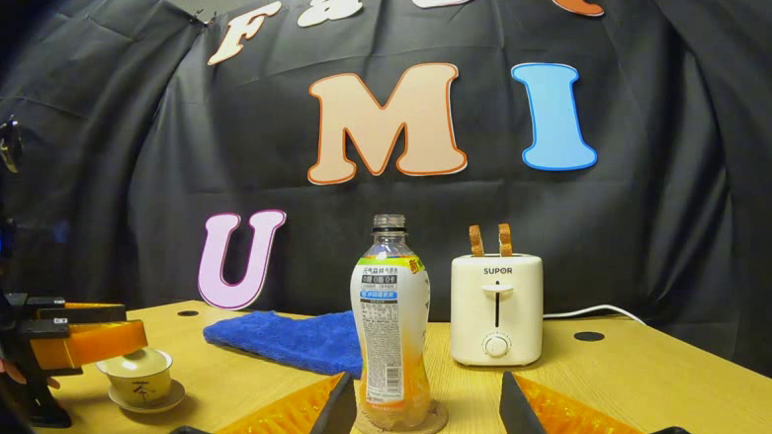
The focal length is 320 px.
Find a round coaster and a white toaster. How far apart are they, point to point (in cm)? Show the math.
Round coaster: pixel (436, 420), depth ≈ 26.1 cm
White toaster: pixel (497, 282), depth ≈ 39.8 cm
Gap in the image plane ≈ 15.7 cm
Depth gap = 39.8 - 26.1 = 13.7 cm
Total distance = sqrt(gap in the image plane^2 + depth gap^2) = sqrt(15.7^2 + 13.7^2) = 20.8 cm
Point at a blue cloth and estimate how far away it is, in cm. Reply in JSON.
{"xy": [312, 344], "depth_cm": 43.6}
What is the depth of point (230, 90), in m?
0.894
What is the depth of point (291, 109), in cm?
81.5
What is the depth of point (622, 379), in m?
0.317
